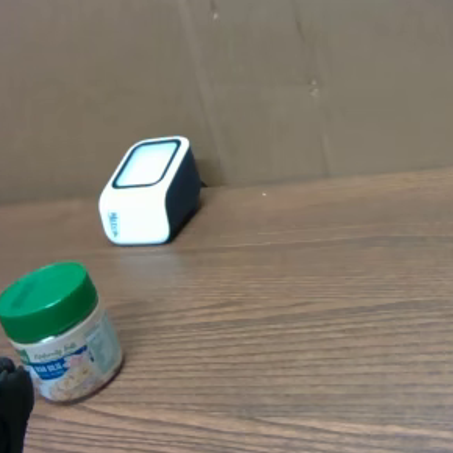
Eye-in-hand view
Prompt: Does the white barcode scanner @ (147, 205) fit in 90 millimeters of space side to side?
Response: No.

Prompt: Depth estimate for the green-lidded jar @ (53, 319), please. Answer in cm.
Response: 34.4 centimeters.

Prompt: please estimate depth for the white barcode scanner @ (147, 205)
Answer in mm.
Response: 561 millimeters.

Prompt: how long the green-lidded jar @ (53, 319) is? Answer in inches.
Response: 3.9 inches.

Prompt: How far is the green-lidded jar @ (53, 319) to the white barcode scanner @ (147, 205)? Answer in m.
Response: 0.229 meters.

